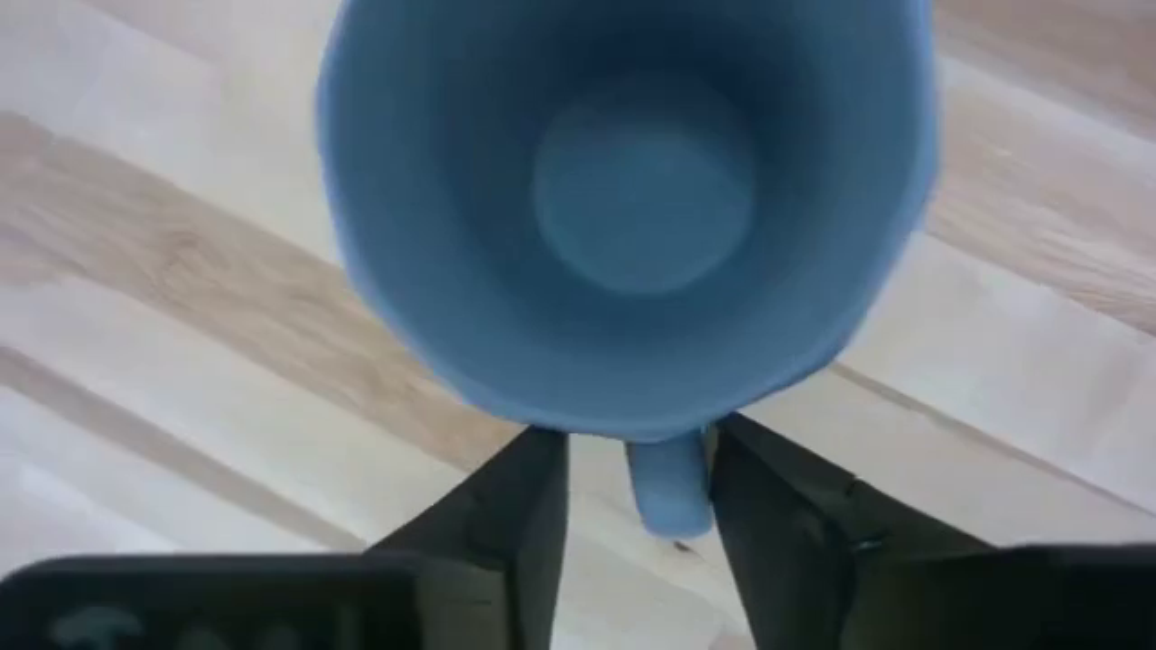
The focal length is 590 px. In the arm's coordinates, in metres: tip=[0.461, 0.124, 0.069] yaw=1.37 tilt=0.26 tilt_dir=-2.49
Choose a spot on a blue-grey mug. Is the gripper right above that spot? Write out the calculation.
Blue-grey mug: at (633, 170)
Going straight down, the gripper lands at: (662, 343)
Gap right in the image ≈ -0.007 m
Gap up in the image ≈ 0.051 m
Image right, in the arm's axes = (cos(yaw), sin(yaw)) = (cos(1.37), sin(1.37)) = (0.199, 0.980)
Image up, in the arm's axes = (-sin(yaw), cos(yaw)) = (-0.980, 0.199)
Move = gap right * image right + gap up * image up = -0.007 * (0.199, 0.980) + 0.051 * (-0.980, 0.199) = (-0.051, 0.003) m
Goal = tip + move = (0.461, 0.124) + (-0.051, 0.003) = (0.410, 0.127) m
Length of the move = sqrt((-0.051)^2 + 0.003^2) = 0.051 m
Lined up (within 0.02 m)? 0.051 >= 0.02, so no
